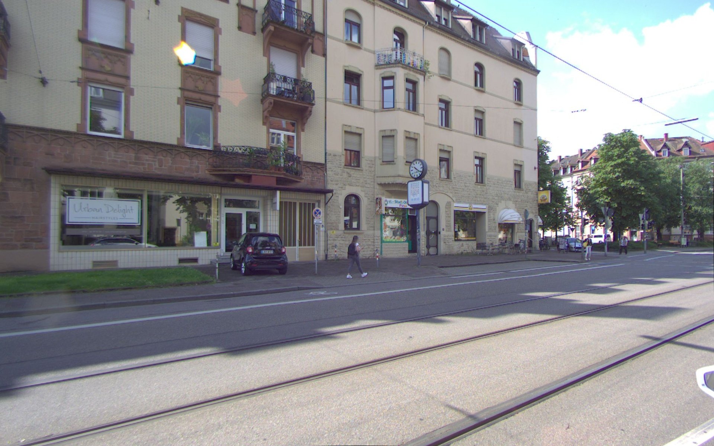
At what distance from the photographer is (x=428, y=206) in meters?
25.0

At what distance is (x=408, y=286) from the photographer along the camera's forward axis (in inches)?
432

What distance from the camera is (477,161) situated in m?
28.3

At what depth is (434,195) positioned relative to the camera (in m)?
24.9

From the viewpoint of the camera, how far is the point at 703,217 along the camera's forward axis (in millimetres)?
56841

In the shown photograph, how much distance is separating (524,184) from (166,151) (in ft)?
89.0

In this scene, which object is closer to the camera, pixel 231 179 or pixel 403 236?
pixel 231 179

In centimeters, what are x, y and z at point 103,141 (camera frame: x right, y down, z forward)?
(-1008, -318, 1438)

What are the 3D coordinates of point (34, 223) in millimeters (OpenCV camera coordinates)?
(-11732, -85, 13198)

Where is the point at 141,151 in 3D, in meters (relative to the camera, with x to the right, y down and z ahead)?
(-9.03, -2.94, 15.16)

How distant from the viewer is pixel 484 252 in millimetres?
26061

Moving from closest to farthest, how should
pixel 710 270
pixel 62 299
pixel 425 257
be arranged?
pixel 62 299 → pixel 710 270 → pixel 425 257

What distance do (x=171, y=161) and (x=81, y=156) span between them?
308cm

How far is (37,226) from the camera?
13259 millimetres

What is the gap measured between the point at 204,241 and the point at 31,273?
6373 millimetres

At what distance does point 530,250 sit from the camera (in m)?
28.9

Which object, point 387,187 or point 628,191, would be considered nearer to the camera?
point 387,187

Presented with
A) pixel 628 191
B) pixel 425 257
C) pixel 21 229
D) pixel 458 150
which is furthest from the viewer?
pixel 628 191

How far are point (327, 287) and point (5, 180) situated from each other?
1194 centimetres

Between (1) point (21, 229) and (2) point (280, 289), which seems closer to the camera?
(2) point (280, 289)

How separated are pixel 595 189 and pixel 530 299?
44.4m

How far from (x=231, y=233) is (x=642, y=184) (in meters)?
44.7

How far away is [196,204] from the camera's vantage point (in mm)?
21450
